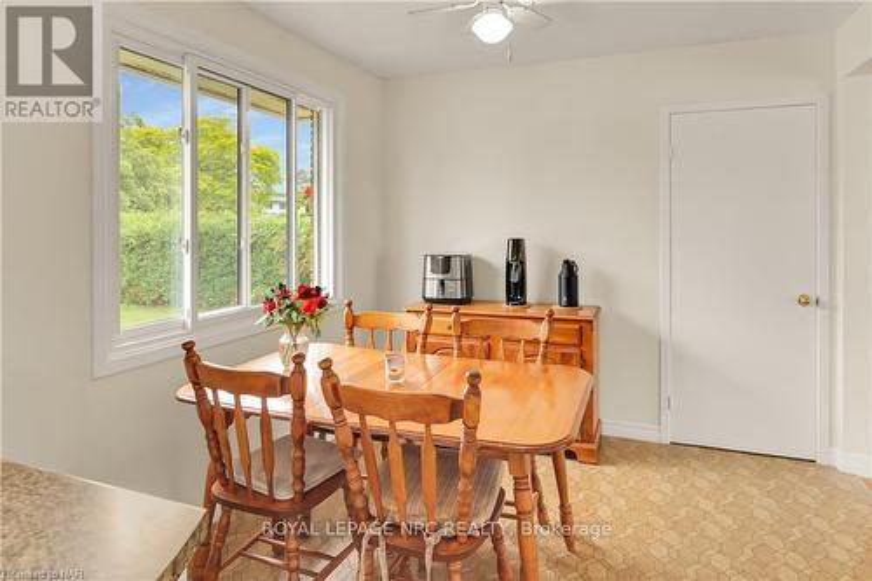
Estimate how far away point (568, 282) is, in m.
3.547
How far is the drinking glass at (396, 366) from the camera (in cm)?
218.2
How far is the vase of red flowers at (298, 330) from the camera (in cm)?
229.3
